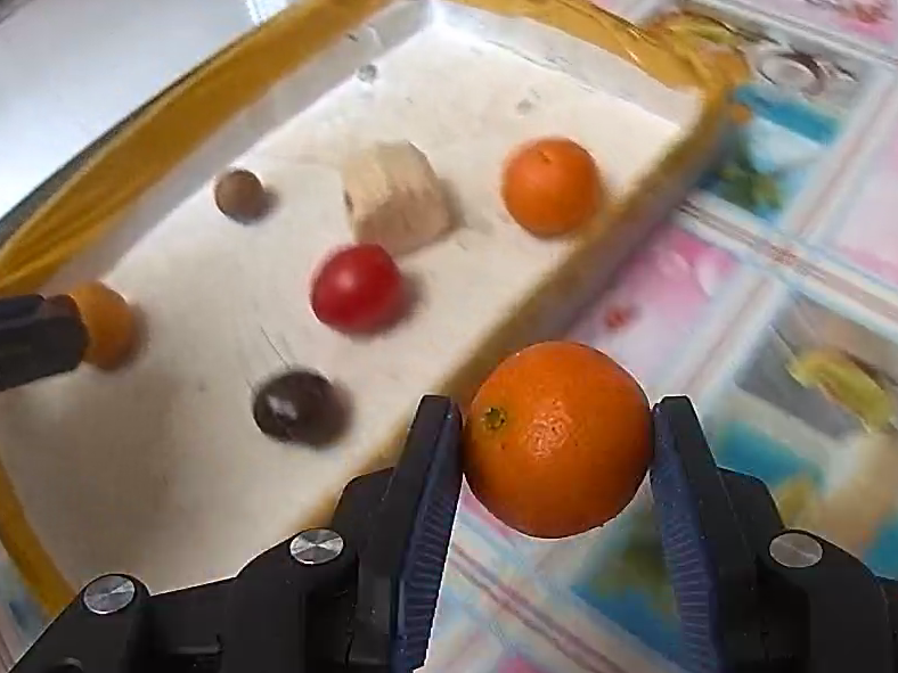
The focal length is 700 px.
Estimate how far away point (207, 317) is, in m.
0.25
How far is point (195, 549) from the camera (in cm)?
18.6
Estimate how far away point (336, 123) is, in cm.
31.3
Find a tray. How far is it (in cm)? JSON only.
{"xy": [645, 215], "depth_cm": 23.4}
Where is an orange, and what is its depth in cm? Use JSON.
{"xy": [556, 437], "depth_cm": 10.9}
